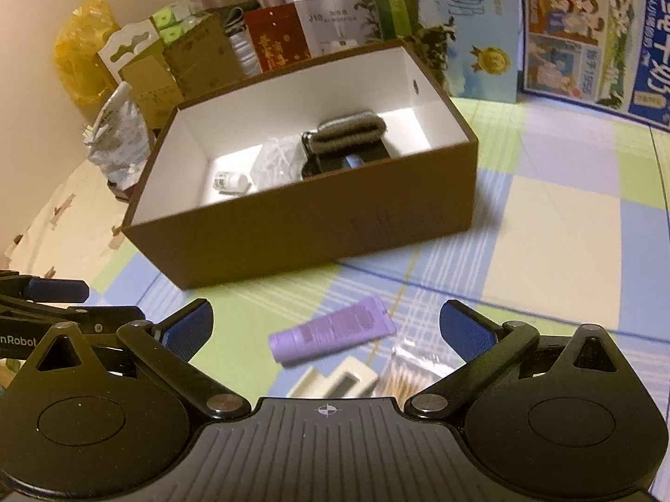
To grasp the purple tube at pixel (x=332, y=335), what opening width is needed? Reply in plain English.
Around 3.6cm, I'd say.
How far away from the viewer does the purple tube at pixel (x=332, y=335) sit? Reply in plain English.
I'd say 29.1cm.
